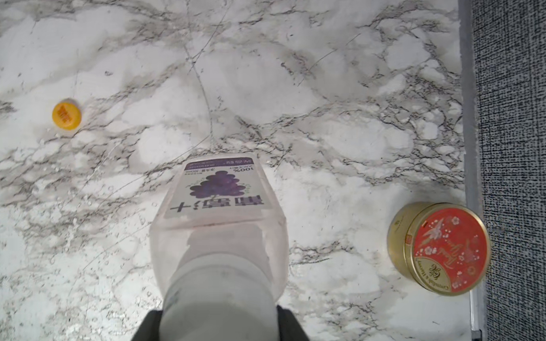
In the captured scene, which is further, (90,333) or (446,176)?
(446,176)

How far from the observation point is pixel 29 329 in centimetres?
25.4

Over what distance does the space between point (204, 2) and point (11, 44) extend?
229 mm

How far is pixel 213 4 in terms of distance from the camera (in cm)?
31.9

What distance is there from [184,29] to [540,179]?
463 mm

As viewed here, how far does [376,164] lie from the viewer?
14.45 inches

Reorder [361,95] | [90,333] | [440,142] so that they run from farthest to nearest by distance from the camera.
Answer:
[440,142] → [361,95] → [90,333]

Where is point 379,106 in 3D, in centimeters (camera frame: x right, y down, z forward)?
(13.1, -7.5, 37.0)

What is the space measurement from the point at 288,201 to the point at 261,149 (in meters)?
0.068

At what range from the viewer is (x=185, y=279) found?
79 millimetres

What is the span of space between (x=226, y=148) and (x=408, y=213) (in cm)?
23.4

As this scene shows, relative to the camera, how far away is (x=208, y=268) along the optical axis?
0.081 m

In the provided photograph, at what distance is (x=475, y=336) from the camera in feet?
1.347

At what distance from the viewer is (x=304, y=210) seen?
13.44 inches

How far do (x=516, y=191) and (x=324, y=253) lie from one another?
268 mm

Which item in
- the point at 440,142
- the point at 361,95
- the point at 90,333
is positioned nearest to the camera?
the point at 90,333

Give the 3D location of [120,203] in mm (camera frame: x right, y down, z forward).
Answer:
(-179, 36, 285)

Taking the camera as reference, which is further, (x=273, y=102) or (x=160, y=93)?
(x=273, y=102)

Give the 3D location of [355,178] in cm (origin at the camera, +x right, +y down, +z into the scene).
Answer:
(10.0, 1.0, 36.0)

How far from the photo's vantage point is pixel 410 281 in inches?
14.82

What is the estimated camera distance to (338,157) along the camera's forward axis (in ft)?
1.163

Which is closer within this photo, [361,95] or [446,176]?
[361,95]

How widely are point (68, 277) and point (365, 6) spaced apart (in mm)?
478
